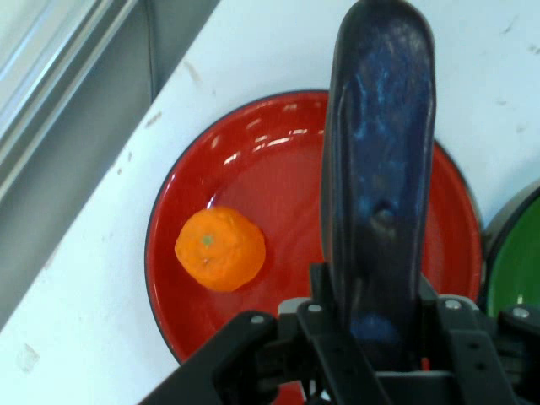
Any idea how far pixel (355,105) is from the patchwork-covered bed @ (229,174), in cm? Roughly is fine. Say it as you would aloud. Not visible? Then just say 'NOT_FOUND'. NOT_FOUND
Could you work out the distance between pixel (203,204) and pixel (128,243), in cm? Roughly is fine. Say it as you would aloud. Eight centimetres
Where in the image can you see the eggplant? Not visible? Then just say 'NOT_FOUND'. (380,170)
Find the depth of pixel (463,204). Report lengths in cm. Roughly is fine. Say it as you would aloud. Thirty-five centimetres
